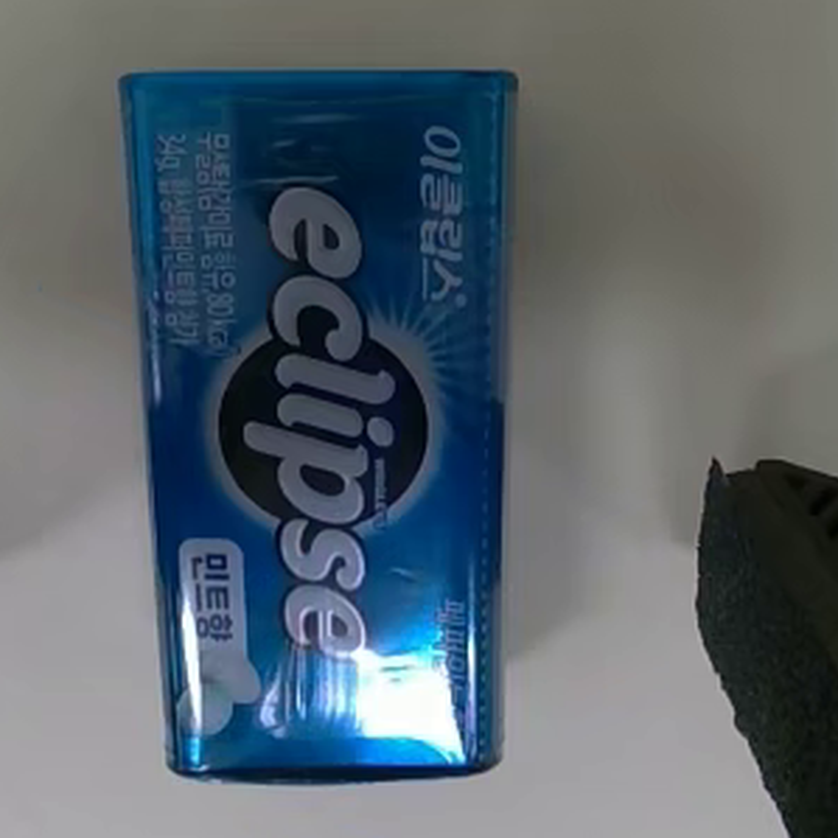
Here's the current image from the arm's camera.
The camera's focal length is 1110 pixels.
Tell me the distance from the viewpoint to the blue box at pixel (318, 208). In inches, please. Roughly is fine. Around 4 inches.
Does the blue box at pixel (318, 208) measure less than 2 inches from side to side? Yep.
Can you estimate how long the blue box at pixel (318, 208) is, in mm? Around 75 millimetres.
